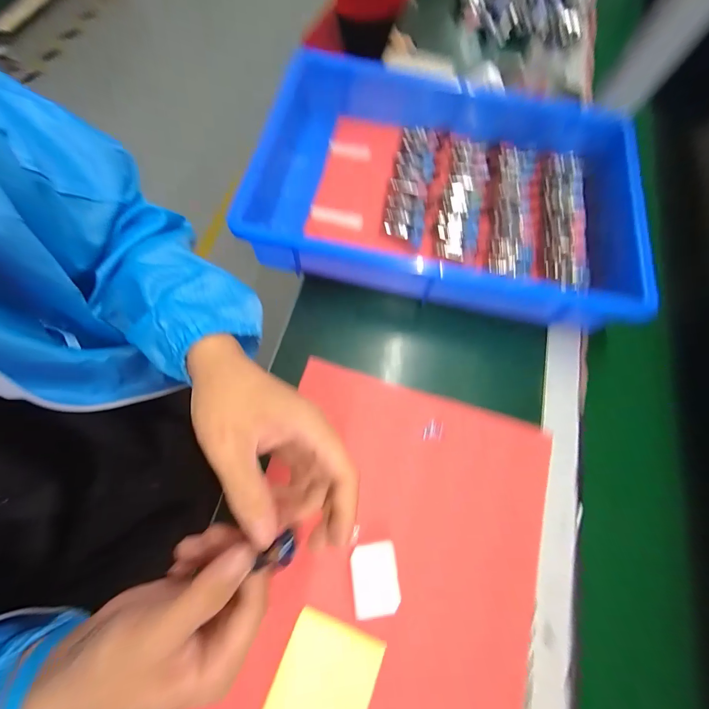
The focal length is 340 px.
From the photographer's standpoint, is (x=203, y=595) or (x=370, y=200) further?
(x=370, y=200)

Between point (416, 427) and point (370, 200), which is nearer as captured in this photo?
point (416, 427)

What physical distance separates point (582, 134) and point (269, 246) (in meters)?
0.428

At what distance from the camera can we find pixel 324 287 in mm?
426

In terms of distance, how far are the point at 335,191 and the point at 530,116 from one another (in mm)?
272

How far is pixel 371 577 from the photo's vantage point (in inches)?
11.45

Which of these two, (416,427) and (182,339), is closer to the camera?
(182,339)

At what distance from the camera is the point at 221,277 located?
11.07 inches

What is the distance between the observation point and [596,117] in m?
0.428

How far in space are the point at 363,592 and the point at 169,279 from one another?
302mm

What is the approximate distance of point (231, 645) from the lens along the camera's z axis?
194 millimetres

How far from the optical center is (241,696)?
271 millimetres

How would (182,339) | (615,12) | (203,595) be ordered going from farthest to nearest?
(615,12) → (182,339) → (203,595)

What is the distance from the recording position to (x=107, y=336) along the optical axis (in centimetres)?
30.6

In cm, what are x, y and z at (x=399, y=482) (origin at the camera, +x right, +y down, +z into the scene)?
(4.6, 13.2, 35.3)

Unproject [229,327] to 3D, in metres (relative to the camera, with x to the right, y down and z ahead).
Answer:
(-0.093, -0.020, 0.253)

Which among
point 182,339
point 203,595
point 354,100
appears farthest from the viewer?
point 354,100

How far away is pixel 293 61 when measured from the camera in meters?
0.413

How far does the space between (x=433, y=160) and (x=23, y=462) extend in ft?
1.669

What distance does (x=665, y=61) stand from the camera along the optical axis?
1.225ft

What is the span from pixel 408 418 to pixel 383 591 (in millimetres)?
154

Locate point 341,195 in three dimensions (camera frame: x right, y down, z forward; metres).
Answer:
(-0.018, -0.214, 0.461)

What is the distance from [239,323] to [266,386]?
6.8cm
